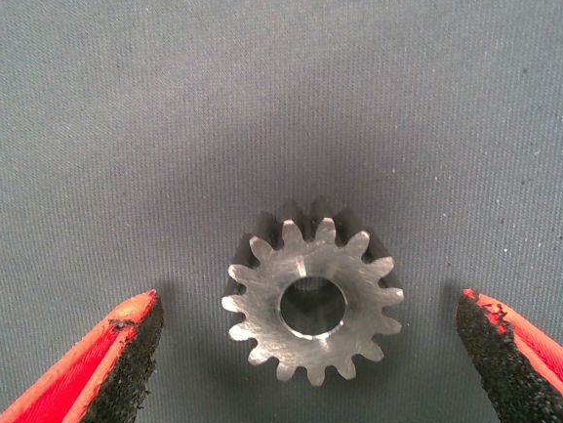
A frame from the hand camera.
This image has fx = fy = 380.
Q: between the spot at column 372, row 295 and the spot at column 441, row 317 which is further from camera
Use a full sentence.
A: As for the spot at column 372, row 295 and the spot at column 441, row 317, the farther away is the spot at column 441, row 317.
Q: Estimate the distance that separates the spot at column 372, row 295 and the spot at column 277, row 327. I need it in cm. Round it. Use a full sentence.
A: A straight line from the spot at column 372, row 295 to the spot at column 277, row 327 would be 2 centimetres long.
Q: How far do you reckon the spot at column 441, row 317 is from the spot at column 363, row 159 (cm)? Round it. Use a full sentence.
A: The real-world distance between the spot at column 441, row 317 and the spot at column 363, row 159 is approximately 5 centimetres.
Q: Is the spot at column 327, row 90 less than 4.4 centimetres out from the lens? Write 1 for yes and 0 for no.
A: 0
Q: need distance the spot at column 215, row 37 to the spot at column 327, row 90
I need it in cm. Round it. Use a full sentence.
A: The 3D distance between the spot at column 215, row 37 and the spot at column 327, row 90 comes to 3 centimetres.
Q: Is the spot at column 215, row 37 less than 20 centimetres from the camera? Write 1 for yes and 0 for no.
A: 1
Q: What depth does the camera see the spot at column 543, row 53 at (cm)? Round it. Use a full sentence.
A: Measured from the camera, the spot at column 543, row 53 is 9 centimetres away.
